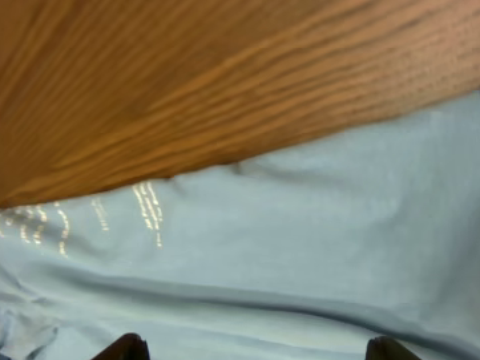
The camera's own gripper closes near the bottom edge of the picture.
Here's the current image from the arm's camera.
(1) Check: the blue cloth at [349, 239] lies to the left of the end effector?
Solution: No.
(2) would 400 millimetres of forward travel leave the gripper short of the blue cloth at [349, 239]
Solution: No.
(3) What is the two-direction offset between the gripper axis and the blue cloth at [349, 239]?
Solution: 57 millimetres to the right / 61 millimetres down.
